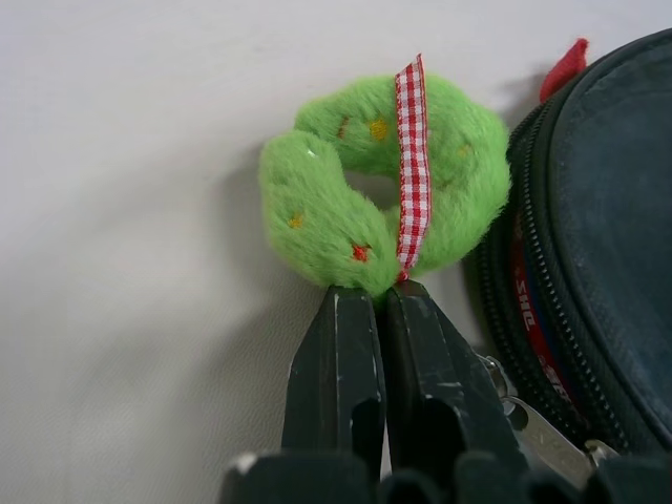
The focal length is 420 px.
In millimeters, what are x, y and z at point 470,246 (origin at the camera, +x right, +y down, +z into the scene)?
(33, -2, 99)

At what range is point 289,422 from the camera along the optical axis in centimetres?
6.0

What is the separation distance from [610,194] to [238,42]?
0.428 feet

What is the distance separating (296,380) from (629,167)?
0.391 feet

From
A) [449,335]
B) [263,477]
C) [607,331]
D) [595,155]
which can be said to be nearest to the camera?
[263,477]

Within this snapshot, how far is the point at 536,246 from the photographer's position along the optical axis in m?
0.101

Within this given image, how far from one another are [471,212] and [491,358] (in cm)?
4.0

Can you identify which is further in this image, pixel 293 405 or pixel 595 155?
pixel 595 155

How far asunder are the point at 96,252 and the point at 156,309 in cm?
2.4

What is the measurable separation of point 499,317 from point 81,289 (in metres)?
0.111

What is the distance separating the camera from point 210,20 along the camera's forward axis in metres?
0.152

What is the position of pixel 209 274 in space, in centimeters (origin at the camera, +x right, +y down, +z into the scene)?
(-3.4, 0.5, 11.3)

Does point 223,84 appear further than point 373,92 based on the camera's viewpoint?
Yes

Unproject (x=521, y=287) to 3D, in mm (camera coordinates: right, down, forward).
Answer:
(48, 8, 106)

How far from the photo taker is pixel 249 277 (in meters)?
0.113

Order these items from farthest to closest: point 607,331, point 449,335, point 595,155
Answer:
point 595,155 > point 607,331 > point 449,335

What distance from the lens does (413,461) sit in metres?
0.063

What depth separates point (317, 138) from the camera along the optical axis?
0.105 metres

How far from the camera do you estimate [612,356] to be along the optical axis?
91 millimetres

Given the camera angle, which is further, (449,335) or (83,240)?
(83,240)

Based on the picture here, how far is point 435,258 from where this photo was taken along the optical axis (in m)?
0.097

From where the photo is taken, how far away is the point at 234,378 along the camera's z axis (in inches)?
4.03
